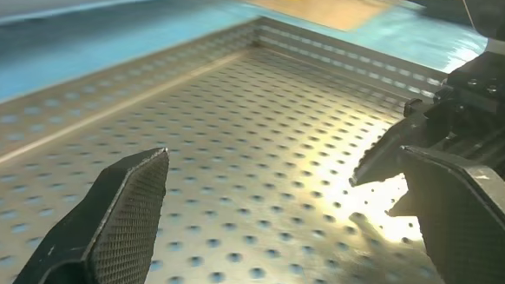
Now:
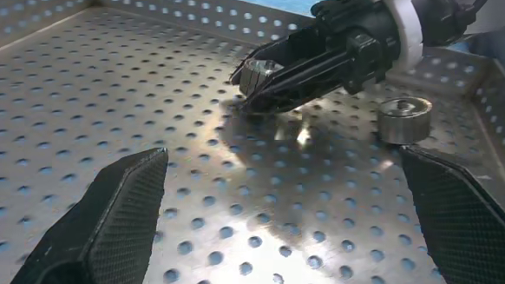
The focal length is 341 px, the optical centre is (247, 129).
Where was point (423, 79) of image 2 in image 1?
out of view
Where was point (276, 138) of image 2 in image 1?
hidden
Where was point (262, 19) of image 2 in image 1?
[403, 72]
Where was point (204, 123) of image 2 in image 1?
[350, 154]
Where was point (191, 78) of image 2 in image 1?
[338, 115]
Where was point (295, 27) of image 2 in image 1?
[435, 82]
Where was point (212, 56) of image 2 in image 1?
[354, 99]
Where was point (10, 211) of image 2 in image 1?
[213, 191]
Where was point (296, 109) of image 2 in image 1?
hidden
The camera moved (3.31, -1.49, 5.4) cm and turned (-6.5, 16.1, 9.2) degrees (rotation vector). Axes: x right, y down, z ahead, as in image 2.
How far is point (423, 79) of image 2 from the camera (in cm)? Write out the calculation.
Same point in image 1: out of view, so can't triangulate
Depth ≈ 31.5 cm
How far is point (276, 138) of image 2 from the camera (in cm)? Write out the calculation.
Same point in image 1: hidden, so can't triangulate
Depth ≈ 22.8 cm
